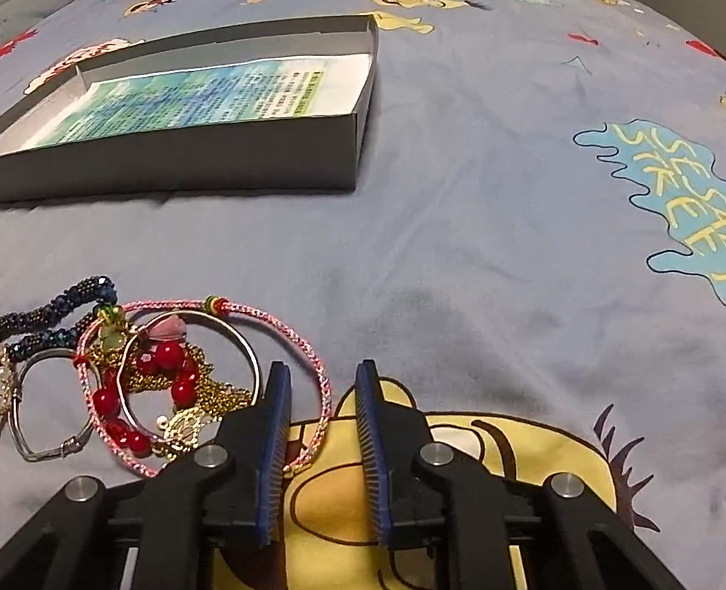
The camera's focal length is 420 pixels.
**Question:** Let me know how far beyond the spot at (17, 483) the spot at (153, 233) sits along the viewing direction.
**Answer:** approx. 0.064 metres

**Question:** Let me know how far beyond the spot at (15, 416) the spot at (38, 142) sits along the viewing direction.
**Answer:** approx. 0.135 metres

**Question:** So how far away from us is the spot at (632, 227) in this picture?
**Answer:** approx. 0.174 metres

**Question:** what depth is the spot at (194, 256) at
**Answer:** approx. 0.158 metres

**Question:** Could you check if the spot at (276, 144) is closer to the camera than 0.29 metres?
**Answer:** yes

